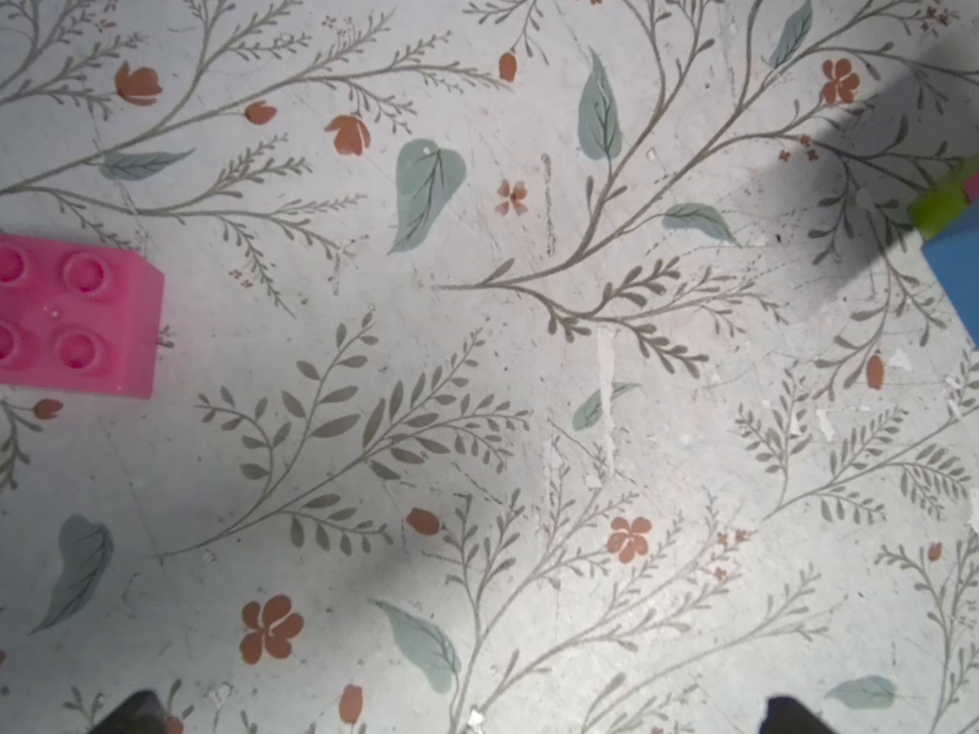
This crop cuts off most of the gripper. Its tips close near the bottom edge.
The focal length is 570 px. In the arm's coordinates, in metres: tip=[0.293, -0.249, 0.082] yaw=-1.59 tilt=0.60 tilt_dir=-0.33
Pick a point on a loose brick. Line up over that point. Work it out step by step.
Loose brick: pixel (66, 317)
Spot straight below the gripper: (433, 621)
Gap right in the image ≈ -0.086 m
Gap up in the image ≈ 0.072 m
Image right, in the arm's axes = (cos(yaw), sin(yaw)) = (cos(-1.59), sin(-1.59)) = (-0.019, -1.000)
Image up, in the arm's axes = (-sin(yaw), cos(yaw)) = (1.000, -0.019)
Move = gap right × image right + gap up × image up = -0.086 × (-0.019, -1.000) + 0.072 × (1.000, -0.019) = (0.074, 0.085) m
Goal = tip + move = (0.293, -0.249) + (0.074, 0.085) = (0.367, -0.164) m
Length of the move = √(0.074² + 0.085²) = 0.113 m
Lined up before moving (within 0.02 m)? 0.113 ≥ 0.02, so no
